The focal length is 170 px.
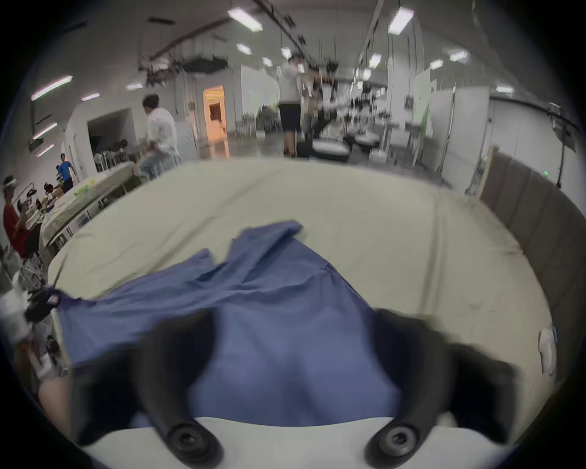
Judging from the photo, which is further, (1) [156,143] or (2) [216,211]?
(1) [156,143]

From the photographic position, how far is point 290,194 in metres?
0.520

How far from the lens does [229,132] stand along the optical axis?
624.0 centimetres

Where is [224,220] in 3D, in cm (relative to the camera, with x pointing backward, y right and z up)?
(-41.1, -17.0, 3.6)

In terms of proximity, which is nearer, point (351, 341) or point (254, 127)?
point (351, 341)

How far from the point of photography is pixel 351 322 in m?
0.210

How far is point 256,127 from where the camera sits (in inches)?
227.15

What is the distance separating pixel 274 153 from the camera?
316.0 cm

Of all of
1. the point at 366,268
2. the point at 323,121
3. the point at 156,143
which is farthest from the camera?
the point at 323,121

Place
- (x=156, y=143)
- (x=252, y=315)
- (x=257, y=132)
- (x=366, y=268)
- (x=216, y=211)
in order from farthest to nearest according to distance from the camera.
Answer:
(x=257, y=132) > (x=156, y=143) > (x=216, y=211) > (x=366, y=268) > (x=252, y=315)

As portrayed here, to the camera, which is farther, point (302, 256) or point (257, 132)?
point (257, 132)

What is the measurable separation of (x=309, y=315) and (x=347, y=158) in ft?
7.609

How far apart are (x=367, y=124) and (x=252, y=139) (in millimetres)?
3680

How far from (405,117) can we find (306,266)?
6.152 metres

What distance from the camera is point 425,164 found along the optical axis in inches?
114.08

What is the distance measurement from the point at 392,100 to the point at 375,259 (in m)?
6.187

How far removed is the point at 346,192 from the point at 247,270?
0.420 metres

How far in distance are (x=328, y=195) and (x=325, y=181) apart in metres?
0.130

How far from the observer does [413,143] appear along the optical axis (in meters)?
3.289

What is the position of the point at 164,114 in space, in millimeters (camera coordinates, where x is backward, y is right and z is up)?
(-1244, -1414, 1322)

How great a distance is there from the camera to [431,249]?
12.68 inches

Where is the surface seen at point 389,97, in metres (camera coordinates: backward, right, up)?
(-3.722, 3.026, 4.293)

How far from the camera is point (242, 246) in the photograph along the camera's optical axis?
0.334 m
